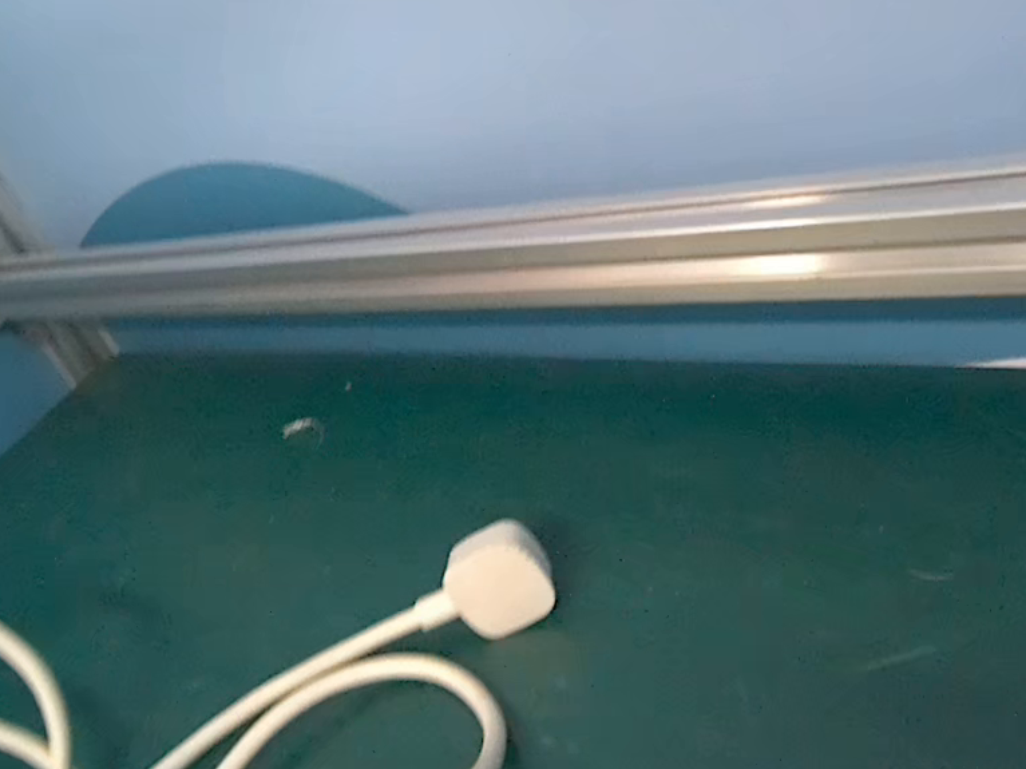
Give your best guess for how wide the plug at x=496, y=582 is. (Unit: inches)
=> It measures about 1.5 in.
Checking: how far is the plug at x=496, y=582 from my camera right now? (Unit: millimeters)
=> I'd estimate 325 mm.
